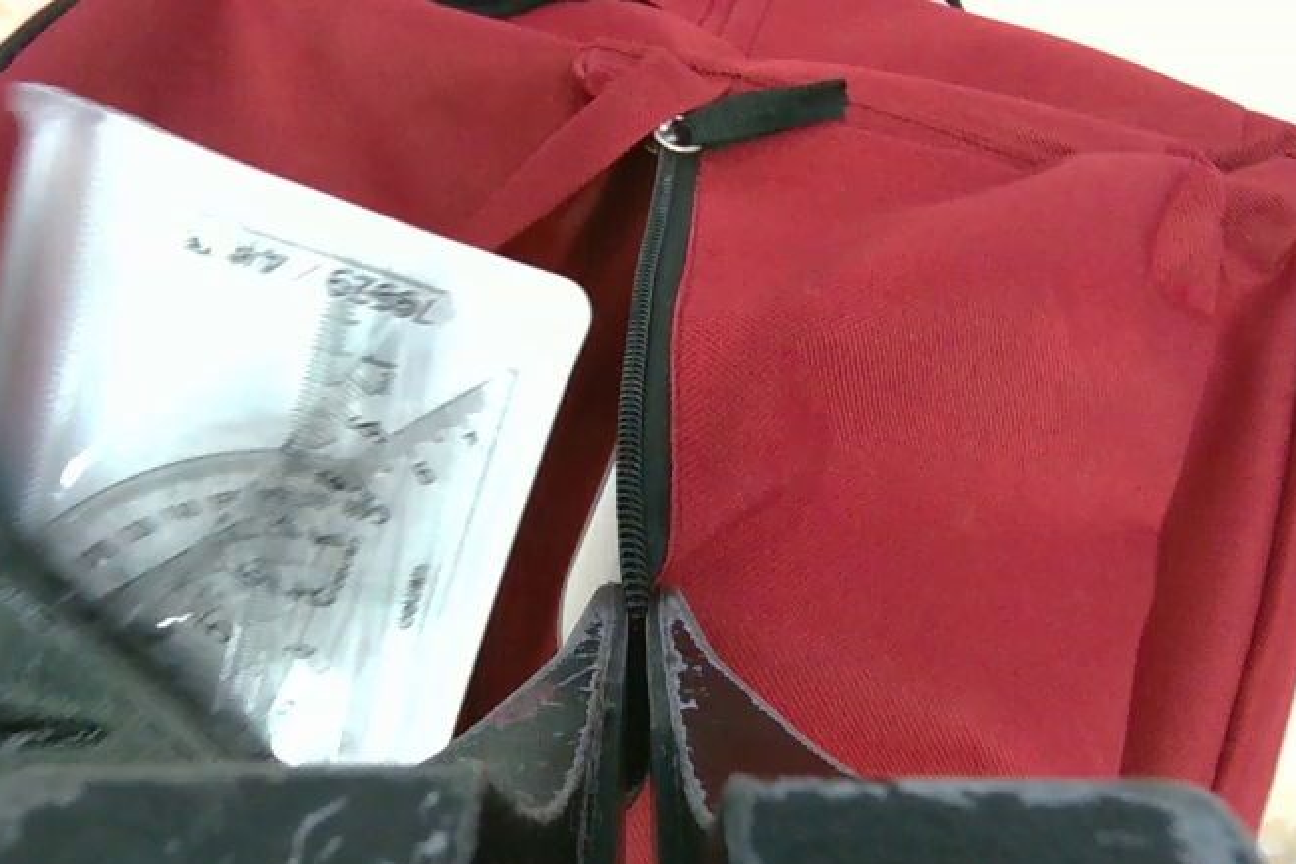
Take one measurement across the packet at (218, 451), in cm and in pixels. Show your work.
True size ~ 7.4 cm
Edges: (151, 632), (316, 191)
Size in pixels = sqrt((316 - 151)**2 + (632 - 191)**2) = 471 px
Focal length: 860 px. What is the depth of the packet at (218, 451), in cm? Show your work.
Depth = focal length * true size / size in pixels = 860 * 7.4 / 471 = 13.5 cm
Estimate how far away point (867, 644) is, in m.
0.193
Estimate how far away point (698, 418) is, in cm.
18.6
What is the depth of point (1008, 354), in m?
0.205
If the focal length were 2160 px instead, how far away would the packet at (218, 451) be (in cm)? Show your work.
Depth = focal length * true size / size in pixels = 2160 * 7.4 / 471 = 33.9 cm
